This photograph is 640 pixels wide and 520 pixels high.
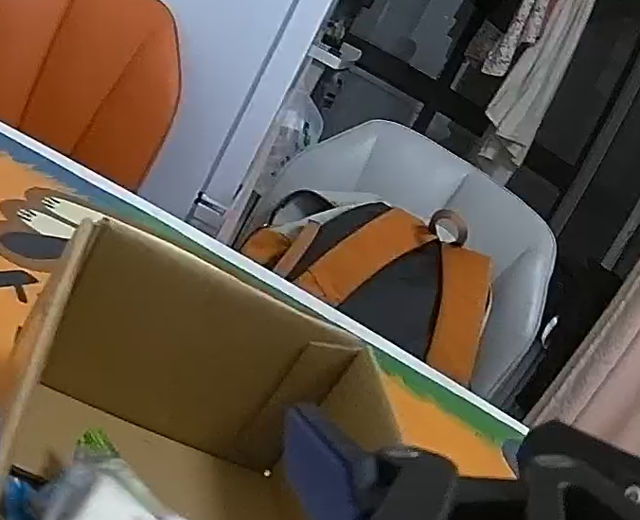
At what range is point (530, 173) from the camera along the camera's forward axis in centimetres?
340.3

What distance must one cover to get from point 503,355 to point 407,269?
18.9 centimetres

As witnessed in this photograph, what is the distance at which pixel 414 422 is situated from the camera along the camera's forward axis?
56.9cm

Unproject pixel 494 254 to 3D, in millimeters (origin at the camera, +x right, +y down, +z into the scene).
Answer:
(269, -7, 1062)

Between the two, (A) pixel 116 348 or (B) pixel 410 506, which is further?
(A) pixel 116 348

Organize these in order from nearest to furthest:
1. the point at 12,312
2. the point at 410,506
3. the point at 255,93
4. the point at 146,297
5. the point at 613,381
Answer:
the point at 410,506 → the point at 146,297 → the point at 12,312 → the point at 255,93 → the point at 613,381

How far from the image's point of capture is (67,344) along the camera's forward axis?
1.091 ft

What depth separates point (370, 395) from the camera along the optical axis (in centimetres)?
33.0

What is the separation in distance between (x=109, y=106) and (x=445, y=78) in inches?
99.61

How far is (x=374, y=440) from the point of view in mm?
305

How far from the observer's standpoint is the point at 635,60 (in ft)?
10.437

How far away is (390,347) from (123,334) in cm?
39.1

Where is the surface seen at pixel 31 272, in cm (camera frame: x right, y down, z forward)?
(-19.1, 0.9, 44.4)

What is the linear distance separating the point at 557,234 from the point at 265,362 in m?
3.219

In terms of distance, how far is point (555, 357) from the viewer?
6.218ft

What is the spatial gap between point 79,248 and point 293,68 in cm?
99.1

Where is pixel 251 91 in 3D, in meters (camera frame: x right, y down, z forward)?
(-0.115, -0.297, 1.224)

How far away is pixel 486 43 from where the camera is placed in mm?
2664

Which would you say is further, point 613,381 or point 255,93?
point 613,381

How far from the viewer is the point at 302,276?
0.936 m

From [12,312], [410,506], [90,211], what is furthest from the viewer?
[90,211]

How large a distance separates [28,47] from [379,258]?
65.8cm

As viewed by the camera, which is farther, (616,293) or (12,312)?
(616,293)
